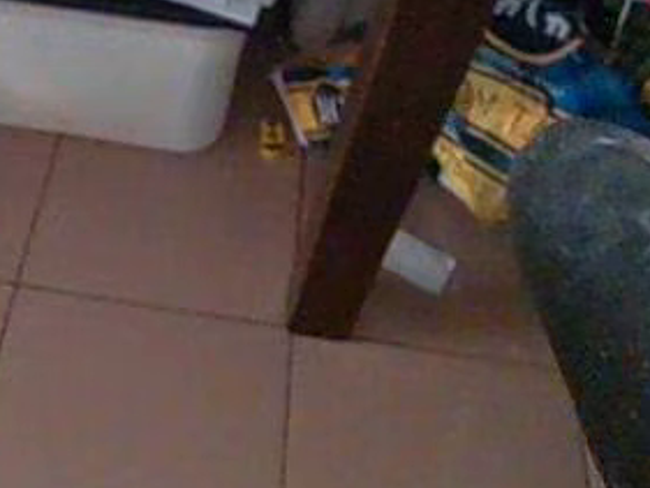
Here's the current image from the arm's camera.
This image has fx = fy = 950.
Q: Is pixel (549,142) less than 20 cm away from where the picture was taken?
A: yes
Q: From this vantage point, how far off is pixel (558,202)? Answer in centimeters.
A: approximately 9.5 cm
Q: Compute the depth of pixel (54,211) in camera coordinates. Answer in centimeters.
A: approximately 92.5 cm
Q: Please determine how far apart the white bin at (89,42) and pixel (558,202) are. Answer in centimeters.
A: approximately 81.1 cm
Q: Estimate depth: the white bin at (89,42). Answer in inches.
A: approximately 33.3 in
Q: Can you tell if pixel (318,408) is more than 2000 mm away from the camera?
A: no
